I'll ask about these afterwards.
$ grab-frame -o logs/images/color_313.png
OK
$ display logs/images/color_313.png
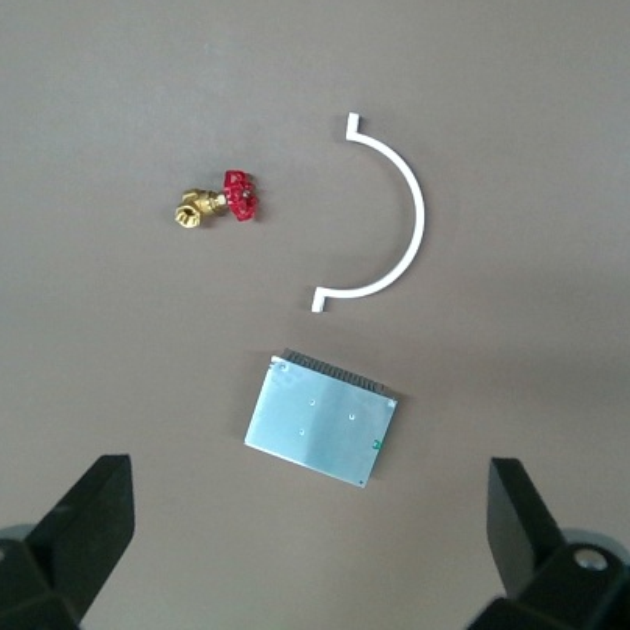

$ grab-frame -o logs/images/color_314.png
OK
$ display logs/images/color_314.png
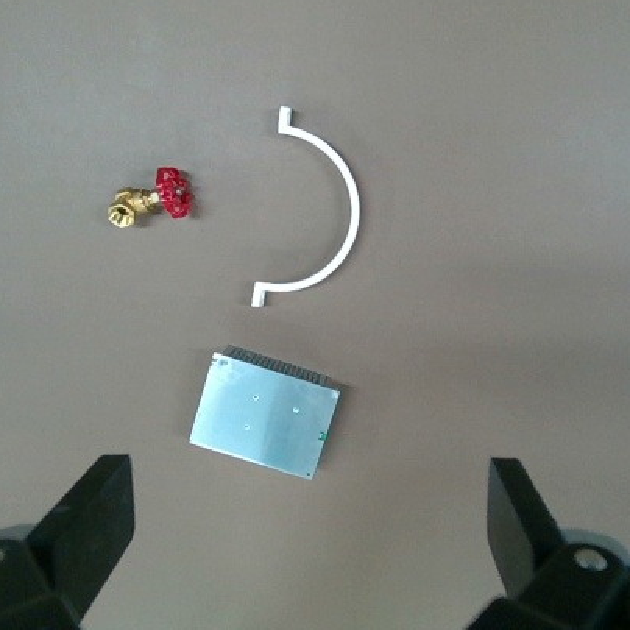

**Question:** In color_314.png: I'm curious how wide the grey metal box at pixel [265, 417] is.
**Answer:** 132mm

